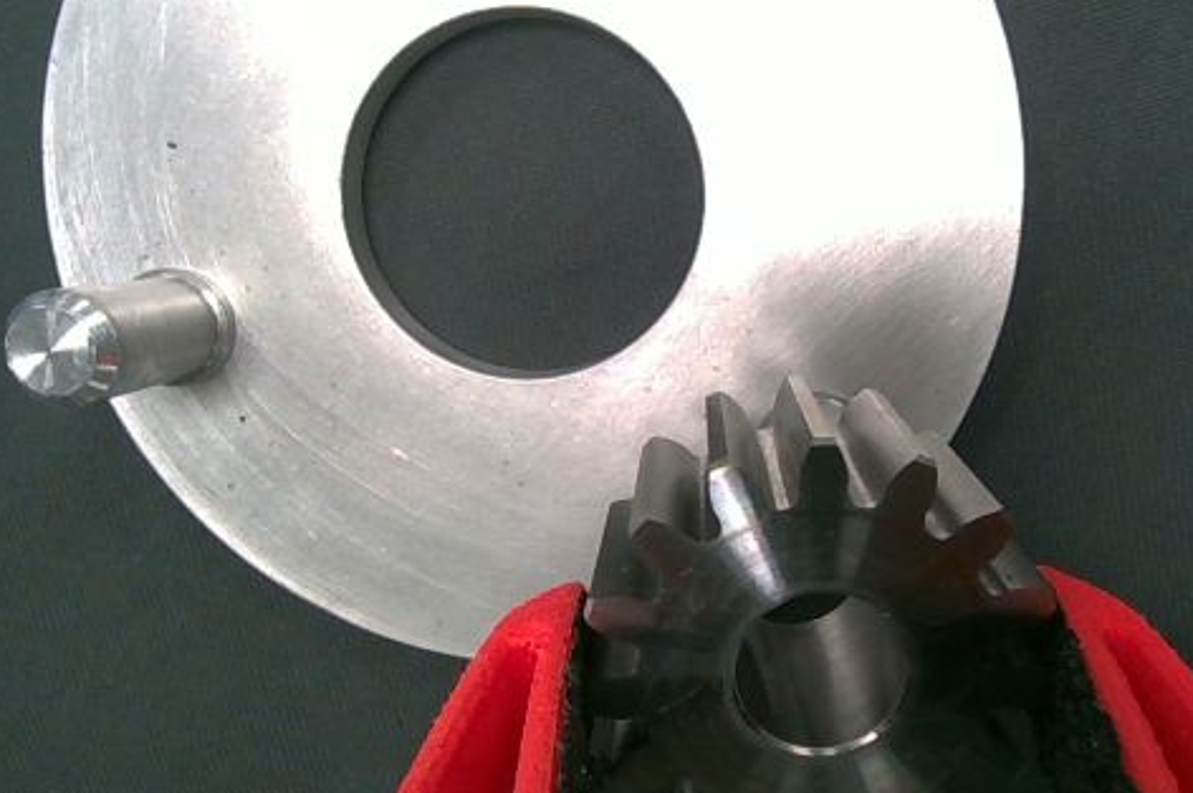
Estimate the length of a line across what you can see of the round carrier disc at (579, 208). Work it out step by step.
Physical size ≈ 13.8 cm
Opposite edges: (49, 208), (1019, 208)
Size in pixels = 1019 - 49 = 970 px
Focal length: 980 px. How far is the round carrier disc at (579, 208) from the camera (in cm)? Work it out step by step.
Depth = focal length × physical size / size in pixels = 980 × 13.8 / 970 = 13.9 cm
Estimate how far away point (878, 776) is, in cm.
8.6
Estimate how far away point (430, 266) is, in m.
0.145
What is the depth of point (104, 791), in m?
0.160
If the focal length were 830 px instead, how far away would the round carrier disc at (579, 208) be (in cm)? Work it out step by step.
Depth = focal length × physical size / size in pixels = 830 × 13.8 / 970 = 11.8 cm
